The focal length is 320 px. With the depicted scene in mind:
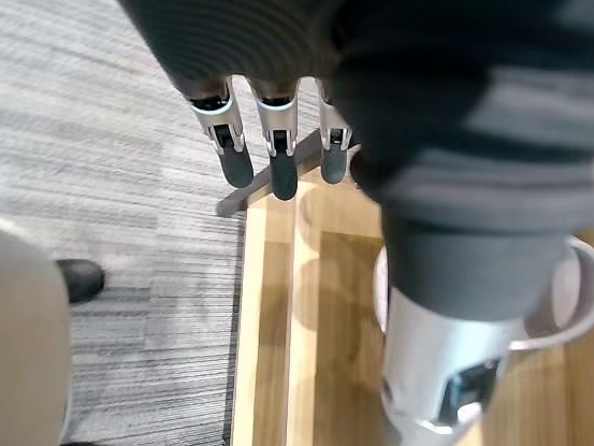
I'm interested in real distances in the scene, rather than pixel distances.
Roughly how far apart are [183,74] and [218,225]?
0.502 metres

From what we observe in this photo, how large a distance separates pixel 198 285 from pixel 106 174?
22.1cm

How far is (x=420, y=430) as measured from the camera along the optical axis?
75 mm

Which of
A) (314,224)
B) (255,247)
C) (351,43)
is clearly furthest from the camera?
(255,247)

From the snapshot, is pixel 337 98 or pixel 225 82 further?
pixel 225 82

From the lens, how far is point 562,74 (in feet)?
0.132

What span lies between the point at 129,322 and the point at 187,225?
173 millimetres

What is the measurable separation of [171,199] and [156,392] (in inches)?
11.96

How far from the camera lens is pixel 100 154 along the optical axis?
0.503 meters

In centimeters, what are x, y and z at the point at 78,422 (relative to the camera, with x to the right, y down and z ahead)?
(-30.1, 27.6, 43.9)

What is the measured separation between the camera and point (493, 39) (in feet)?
0.136

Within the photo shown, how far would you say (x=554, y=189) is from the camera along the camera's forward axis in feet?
0.153

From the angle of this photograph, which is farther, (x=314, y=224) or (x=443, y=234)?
(x=314, y=224)

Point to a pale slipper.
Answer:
(584,290)

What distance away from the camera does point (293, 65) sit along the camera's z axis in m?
0.068

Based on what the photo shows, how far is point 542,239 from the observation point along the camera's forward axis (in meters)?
0.049

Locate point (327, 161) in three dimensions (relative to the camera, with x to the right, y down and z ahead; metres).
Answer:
(0.015, -0.031, 0.164)

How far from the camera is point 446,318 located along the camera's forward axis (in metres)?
0.058
